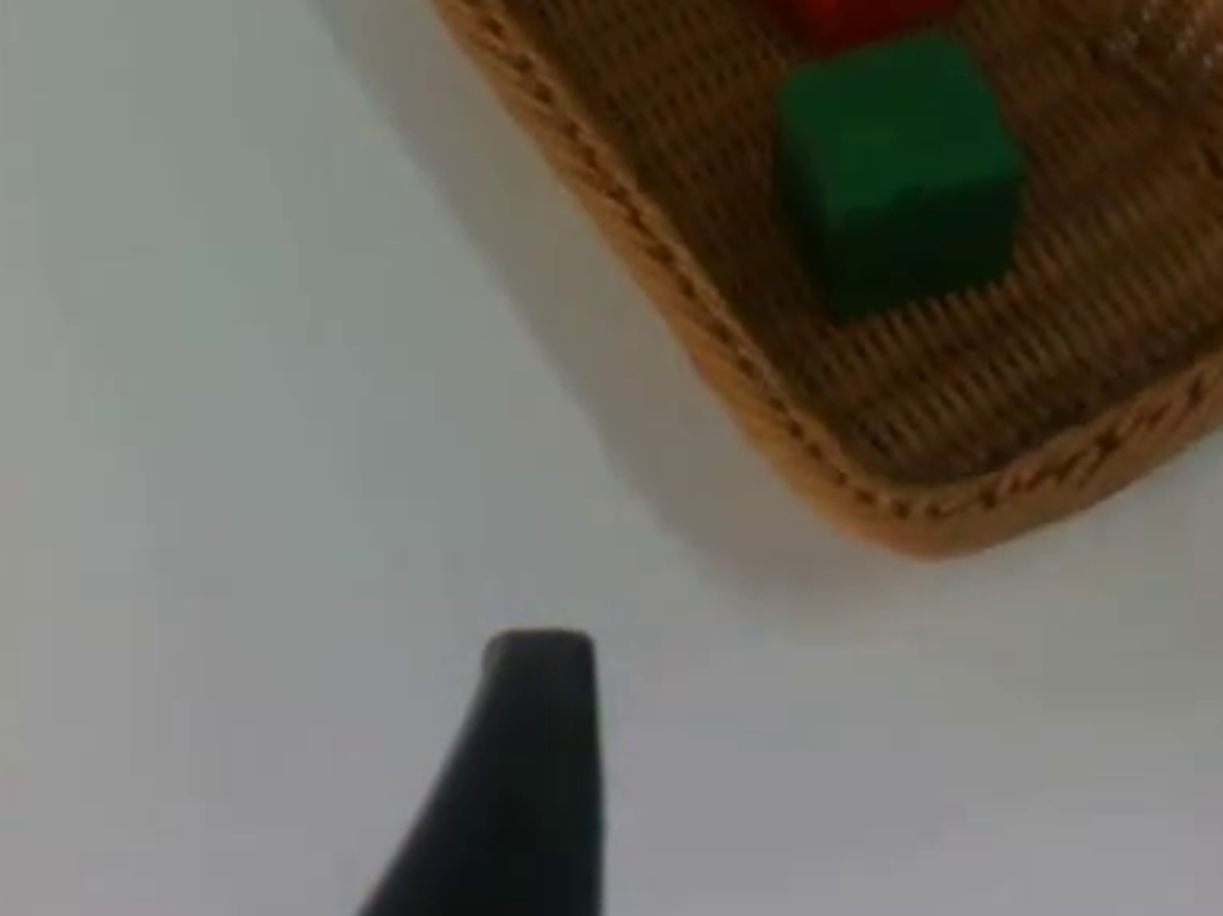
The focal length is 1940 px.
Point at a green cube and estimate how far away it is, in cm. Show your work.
Position in the image: (898, 160)
Opposite edges: (861, 48), (932, 295)
Size in pixels = sqrt((932 - 861)^2 + (295 - 48)^2) = 257 px
Physical size ≈ 6.8 cm
Depth = focal length * physical size / size in pixels = 1940 * 6.8 / 257 = 51.3 cm
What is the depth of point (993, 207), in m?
0.49
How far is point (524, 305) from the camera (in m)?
0.54
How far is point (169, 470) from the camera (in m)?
0.52
